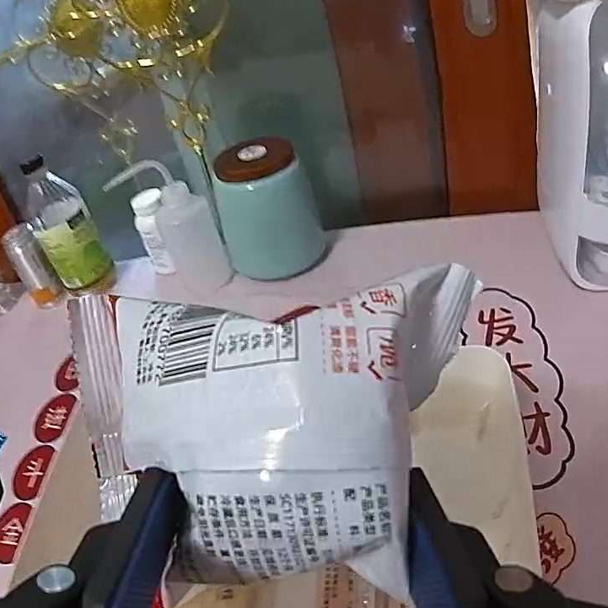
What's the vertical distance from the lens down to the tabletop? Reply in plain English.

The lens's height over the tabletop is 34.1 centimetres.

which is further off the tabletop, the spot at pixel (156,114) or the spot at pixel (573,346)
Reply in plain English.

The one that's higher is the spot at pixel (156,114).

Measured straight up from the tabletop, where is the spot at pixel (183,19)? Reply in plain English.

The spot at pixel (183,19) is 28.4 centimetres above the tabletop.

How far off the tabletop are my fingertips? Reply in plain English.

The tool tip's height over the tabletop is 22.7 centimetres.

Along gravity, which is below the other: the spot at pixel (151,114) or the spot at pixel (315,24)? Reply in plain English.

Of the spot at pixel (151,114) and the spot at pixel (315,24), the spot at pixel (151,114) is lower.

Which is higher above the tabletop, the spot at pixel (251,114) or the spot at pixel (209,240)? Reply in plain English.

Of the spot at pixel (251,114) and the spot at pixel (209,240), the spot at pixel (251,114) is higher.

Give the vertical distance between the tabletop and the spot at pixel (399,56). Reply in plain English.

Relative to the tabletop, the height of the spot at pixel (399,56) is 19.2 centimetres.

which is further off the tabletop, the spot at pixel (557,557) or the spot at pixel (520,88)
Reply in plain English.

Of the spot at pixel (557,557) and the spot at pixel (520,88), the spot at pixel (520,88) is higher.

